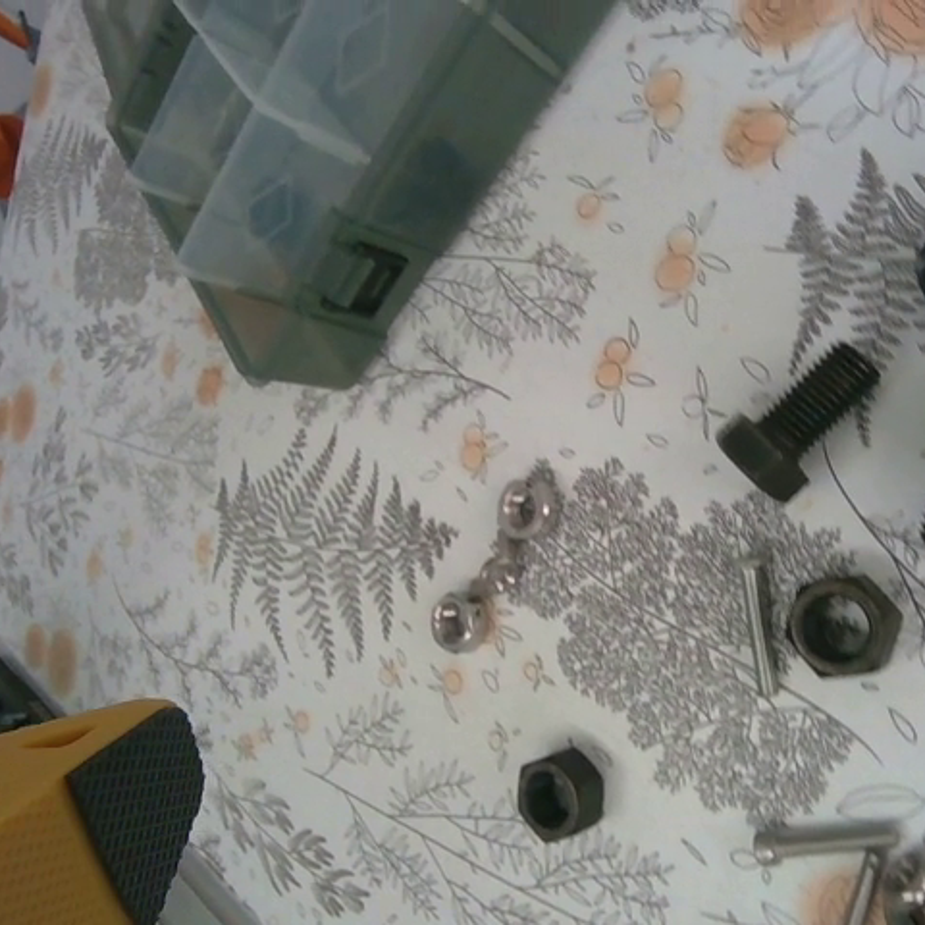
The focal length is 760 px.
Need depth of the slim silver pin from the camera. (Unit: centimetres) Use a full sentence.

The slim silver pin lies at roughly 20.0cm from the camera.

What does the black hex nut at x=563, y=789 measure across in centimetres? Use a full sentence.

The real-world width of the black hex nut at x=563, y=789 is close to 2.8cm.

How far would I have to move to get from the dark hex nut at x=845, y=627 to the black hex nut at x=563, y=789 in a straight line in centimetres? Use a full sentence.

A string stretched from the dark hex nut at x=845, y=627 to the black hex nut at x=563, y=789 would measure 10.3cm.

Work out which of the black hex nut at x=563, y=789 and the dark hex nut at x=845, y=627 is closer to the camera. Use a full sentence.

Out of the black hex nut at x=563, y=789 and the dark hex nut at x=845, y=627, closest to the camera is the dark hex nut.

